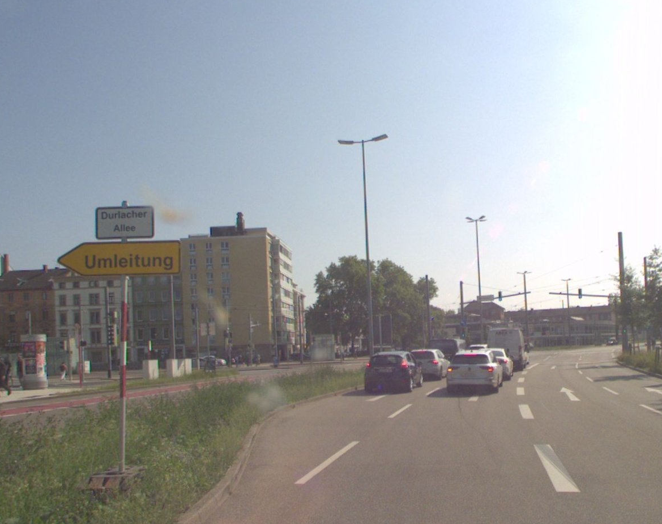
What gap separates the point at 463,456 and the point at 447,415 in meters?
4.50

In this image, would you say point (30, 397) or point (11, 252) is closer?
point (11, 252)

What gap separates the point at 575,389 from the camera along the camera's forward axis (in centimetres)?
1780

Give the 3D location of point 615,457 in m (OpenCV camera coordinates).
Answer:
(3.82, 2.55, 6.61)

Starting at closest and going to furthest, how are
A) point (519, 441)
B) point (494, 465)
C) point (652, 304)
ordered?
point (494, 465) → point (519, 441) → point (652, 304)

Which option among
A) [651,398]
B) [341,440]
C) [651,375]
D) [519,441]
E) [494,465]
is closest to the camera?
[494,465]

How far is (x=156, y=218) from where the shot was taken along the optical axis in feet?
20.1

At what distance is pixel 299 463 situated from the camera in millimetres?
7277

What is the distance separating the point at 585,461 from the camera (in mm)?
6530

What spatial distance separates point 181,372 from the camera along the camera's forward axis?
33410 millimetres

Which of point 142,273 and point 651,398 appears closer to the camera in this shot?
point 142,273

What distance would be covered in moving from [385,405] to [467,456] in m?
7.35

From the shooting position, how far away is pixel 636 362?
28.8 meters

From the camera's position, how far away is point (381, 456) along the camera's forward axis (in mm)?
7402

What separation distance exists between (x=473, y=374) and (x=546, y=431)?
26.8 ft

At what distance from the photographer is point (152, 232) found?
19.7 feet

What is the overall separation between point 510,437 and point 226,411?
18.1ft

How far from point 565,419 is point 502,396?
5.86m

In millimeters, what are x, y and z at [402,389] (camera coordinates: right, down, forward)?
(2695, 4621, 19632)

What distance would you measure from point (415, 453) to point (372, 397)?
971 centimetres

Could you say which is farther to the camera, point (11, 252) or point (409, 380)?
point (409, 380)

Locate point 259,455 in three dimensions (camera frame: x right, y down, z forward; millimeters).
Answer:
(-1024, 2806, 8025)

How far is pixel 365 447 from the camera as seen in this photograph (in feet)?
27.1
